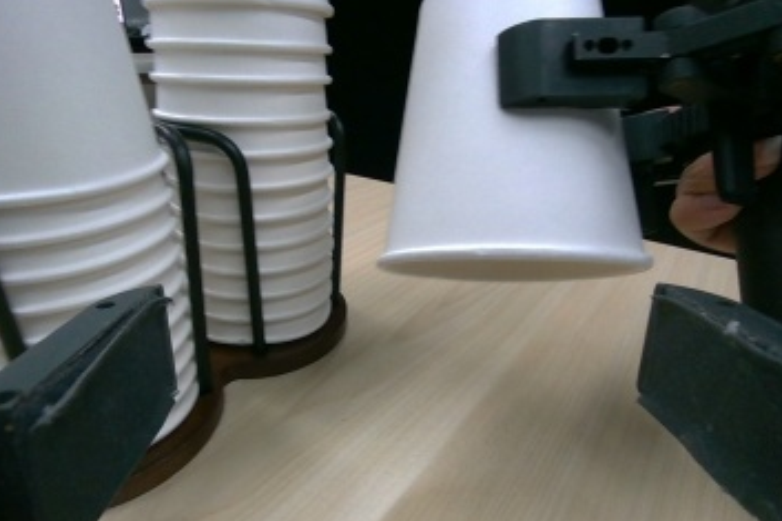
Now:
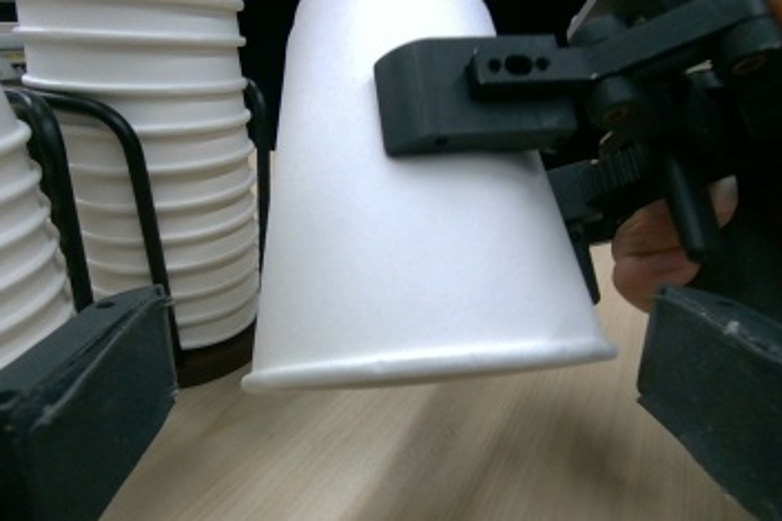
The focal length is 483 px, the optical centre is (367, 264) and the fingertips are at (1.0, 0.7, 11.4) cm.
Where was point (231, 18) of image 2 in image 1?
[320, 62]
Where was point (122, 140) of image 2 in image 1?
[233, 161]
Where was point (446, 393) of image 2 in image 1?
[508, 377]
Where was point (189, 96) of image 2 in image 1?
[286, 127]
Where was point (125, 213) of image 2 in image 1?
[231, 224]
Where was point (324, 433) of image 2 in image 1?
[391, 419]
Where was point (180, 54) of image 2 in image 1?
[281, 91]
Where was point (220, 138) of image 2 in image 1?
[308, 162]
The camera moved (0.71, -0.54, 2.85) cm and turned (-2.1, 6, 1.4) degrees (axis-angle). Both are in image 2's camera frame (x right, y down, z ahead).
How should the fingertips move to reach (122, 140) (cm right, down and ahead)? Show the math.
Match in image 1: (233, 161)
Lens distortion: small
With the camera's turn undone = (233, 161) rotated by (2.1, -6, -1.4) degrees = (172, 142)
Shift in x = 172 - 122 = 50 px
Pixels from centre = 172 - 367 = -195 px
Depth = (focal length · move right - pixels from centre · move ahead) / shift = (483 · 0.71 - (-195) · 2.85) / 50 = (342.93 - (-555.75)) / 50 = 898.68 / 50 = 18.0 cm
Right of the camera = (x - centre x) · depth / focal length = (122 - 367) · 18.0 / 483 = -9.1 cm
Down from the camera = (y - centre y) · depth / focal length = (140 - 264) · 18.0 / 483 = -4.6 cm
Offset = (right, down, depth) - fingertips = (-9.1, -4.6, 18.0) - (1.0, 0.7, 11.4) = (-10.1, -5.3, 6.6) cm
Between the fingers? no
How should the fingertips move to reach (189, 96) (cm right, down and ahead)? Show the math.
Match in image 1: (286, 127)
Lens distortion: small
With the camera's turn undone = (286, 127) rotated by (2.1, -6, -1.4) degrees = (228, 107)
Shift in x = 228 - 189 = 39 px
Pixels from centre = 228 - 367 = -139 px
Depth = (focal length · move right - pixels from centre · move ahead) / shift = (483 · 0.71 - (-139) · 2.85) / 39 = (342.93 - (-396.15)) / 39 = 739.08 / 39 = 19.0 cm
Right of the camera = (x - centre x) · depth / focal length = (189 - 367) · 19.0 / 483 = -7.0 cm
Down from the camera = (y - centre y) · depth / focal length = (96 - 264) · 19.0 / 483 = -6.6 cm
Offset = (right, down, depth) - fingertips = (-7.0, -6.6, 19.0) - (1.0, 0.7, 11.4) = (-8.0, -7.3, 7.6) cm
Between the fingers? no
